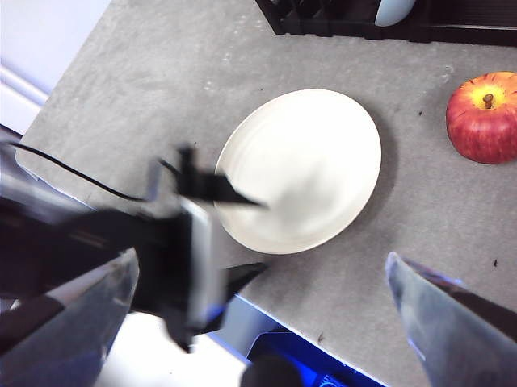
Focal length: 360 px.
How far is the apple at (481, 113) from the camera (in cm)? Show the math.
Actual size: about 7.3 cm
Edge pixels: (481, 75), (481, 163)
Size in the image = 163 - 75 = 88 px
Distance from the camera = focal length * actual size / size in the image = 360 * 7.3 / 88 = 29.9 cm
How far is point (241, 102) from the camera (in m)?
0.515
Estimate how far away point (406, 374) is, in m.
0.303
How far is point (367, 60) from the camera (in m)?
0.441
